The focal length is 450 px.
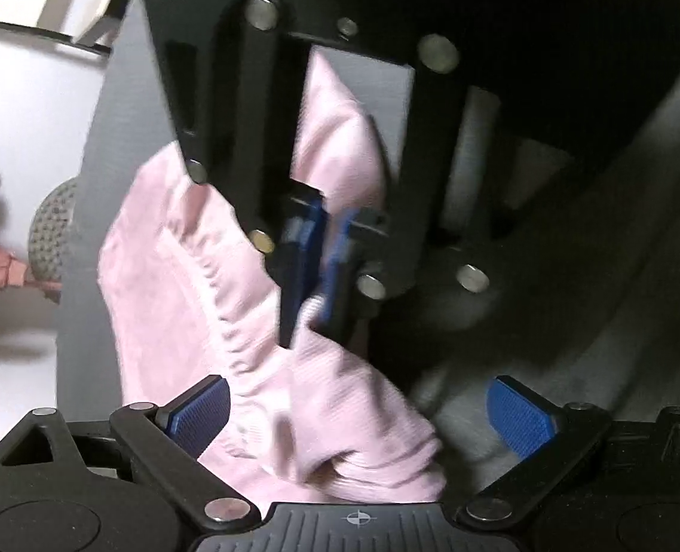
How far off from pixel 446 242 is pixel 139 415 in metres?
0.082

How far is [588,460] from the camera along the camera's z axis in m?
0.077

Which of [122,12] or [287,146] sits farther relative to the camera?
[122,12]

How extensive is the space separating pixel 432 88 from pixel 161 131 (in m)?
0.345

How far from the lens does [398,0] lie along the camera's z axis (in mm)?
67

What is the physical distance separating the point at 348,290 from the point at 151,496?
0.266ft

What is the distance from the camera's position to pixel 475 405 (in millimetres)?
164

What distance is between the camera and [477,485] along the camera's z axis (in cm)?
16.2

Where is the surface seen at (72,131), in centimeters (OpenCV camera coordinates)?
(-95.0, -51.0, 135.2)

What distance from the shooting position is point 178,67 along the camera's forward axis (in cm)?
10.5

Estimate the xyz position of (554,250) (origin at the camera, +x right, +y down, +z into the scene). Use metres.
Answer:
(0.075, -0.009, 0.146)

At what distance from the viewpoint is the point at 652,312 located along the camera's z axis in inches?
4.85

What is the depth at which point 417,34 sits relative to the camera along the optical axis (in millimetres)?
70

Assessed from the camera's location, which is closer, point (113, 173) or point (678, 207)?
point (678, 207)

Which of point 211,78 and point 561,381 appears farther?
point 561,381

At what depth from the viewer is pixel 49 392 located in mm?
1023

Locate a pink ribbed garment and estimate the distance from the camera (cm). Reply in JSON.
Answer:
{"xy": [191, 254], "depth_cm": 27.9}

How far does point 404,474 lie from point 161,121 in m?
0.345
